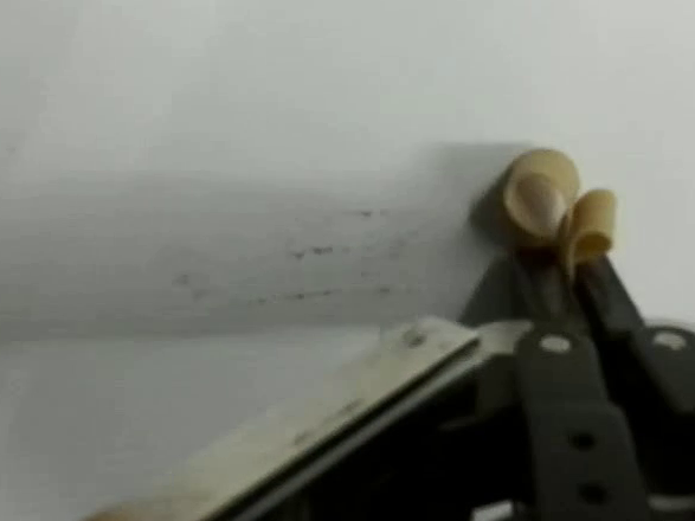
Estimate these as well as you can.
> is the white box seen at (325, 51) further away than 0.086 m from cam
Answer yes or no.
yes
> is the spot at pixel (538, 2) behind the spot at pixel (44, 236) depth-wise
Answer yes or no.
no
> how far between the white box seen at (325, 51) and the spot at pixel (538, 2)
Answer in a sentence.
Going straight from the white box seen at (325, 51) to the spot at pixel (538, 2) covers 0.039 m.
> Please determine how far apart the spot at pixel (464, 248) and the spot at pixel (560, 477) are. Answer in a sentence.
A string stretched from the spot at pixel (464, 248) to the spot at pixel (560, 477) would measure 0.086 m.
